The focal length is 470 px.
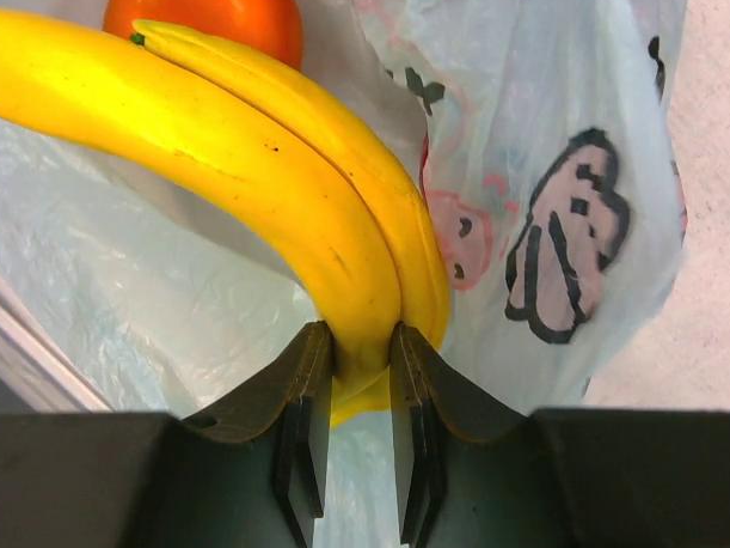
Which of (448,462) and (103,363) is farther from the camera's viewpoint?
(103,363)

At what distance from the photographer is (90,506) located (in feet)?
0.095

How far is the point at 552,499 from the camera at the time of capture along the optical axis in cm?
3.4

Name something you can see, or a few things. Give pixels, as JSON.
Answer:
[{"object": "orange", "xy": [204, 13]}]

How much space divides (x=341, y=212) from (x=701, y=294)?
0.201 m

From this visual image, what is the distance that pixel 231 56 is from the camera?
119 mm

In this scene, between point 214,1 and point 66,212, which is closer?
point 214,1

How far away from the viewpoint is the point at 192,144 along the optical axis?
11.0cm

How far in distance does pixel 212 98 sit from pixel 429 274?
0.078m

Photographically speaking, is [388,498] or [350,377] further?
[388,498]

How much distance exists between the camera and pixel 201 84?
11.3 centimetres

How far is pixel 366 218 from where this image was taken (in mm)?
128

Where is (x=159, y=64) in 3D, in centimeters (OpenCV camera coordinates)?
(-4.9, -5.0, 11.1)

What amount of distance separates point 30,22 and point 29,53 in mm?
10

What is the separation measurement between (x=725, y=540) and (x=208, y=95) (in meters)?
0.119

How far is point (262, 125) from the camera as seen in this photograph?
0.381ft

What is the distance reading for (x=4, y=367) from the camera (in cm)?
30.5

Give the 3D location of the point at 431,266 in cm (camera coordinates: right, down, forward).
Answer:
(2.0, -0.2, 14.4)
